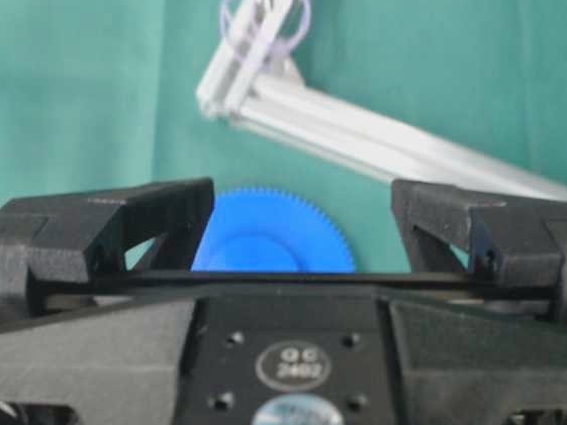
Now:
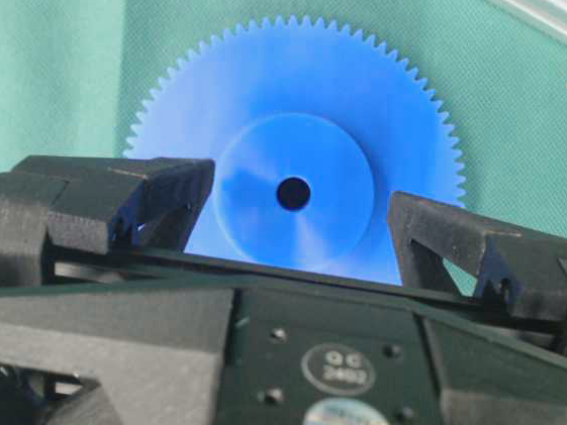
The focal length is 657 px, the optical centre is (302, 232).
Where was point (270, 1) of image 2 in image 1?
[264, 183]
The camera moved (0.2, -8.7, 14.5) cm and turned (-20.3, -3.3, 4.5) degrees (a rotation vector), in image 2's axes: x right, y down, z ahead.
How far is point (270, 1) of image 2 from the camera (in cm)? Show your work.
Same point in image 1: (264, 183)
Lens distortion: small
Without the rotation = (264, 183) rotated by (20.3, 3.3, -4.5) degrees = (287, -66)
Shift in y = -66 − 1 = -67 px
Pixels from centre = -66 − 232 = -298 px
Depth = (focal length × move down − pixels from centre × move ahead) ÷ shift = (657 × (-8.7) − (-298) × 14.5) ÷ (-67) = (-5715.9 − (-4321)) ÷ (-67) = -1394.9 ÷ (-67) = 20.8 cm
